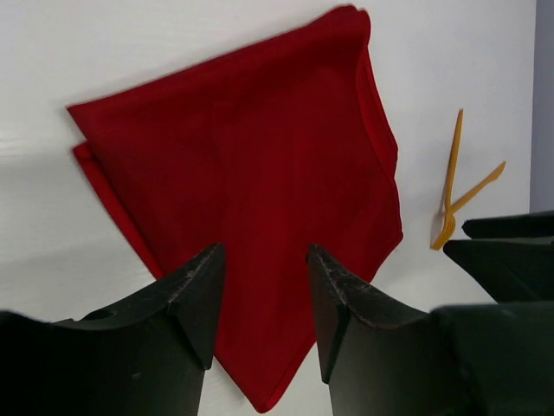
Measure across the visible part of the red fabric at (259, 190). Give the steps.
True size ≈ 23.3 cm
Opposite edges: (212, 60), (314, 340)
Apparent size = sqrt((314 - 212)^2 + (340 - 60)^2) = 298 px
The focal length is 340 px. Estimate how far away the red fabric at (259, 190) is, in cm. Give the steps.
Distance = focal length * true size / apparent size = 340 * 23.3 / 298 = 26.6 cm
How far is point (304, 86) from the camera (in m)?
0.26
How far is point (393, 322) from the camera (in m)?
0.07
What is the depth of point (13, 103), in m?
0.17
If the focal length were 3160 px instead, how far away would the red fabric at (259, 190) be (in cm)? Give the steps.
Distance = focal length * true size / apparent size = 3160 * 23.3 / 298 = 247.1 cm
